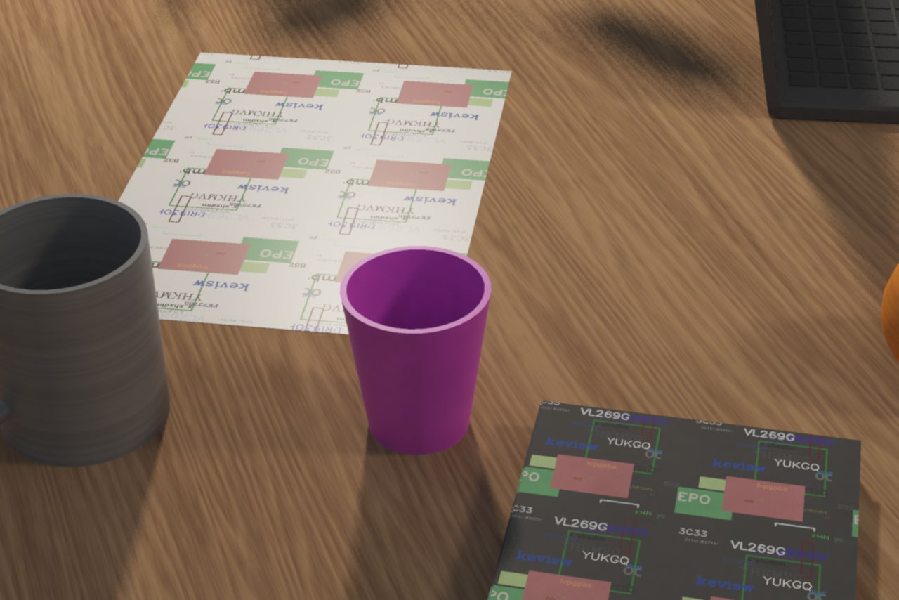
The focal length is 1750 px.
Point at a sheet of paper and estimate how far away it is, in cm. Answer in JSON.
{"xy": [307, 180], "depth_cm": 104.3}
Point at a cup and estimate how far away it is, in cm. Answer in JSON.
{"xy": [416, 364], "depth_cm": 79.8}
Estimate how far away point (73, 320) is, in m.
0.79
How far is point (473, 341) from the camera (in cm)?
80.7
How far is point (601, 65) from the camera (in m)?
1.16
